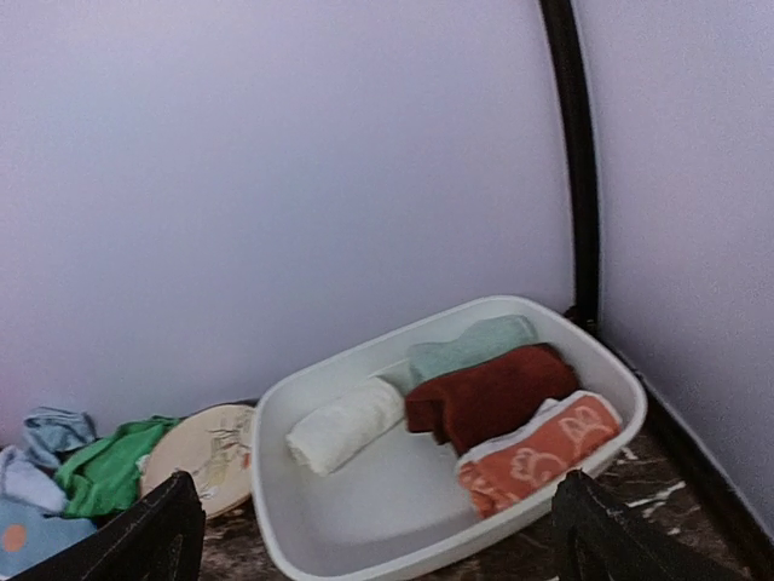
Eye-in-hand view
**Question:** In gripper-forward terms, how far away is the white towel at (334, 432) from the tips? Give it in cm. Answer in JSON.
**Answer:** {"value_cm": 25.3}

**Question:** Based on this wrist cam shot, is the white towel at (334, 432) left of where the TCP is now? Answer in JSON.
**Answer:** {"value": true}

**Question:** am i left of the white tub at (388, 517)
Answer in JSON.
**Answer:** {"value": true}

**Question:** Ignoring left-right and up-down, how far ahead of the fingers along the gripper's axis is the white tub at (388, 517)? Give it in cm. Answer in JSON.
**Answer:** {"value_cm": 16.9}

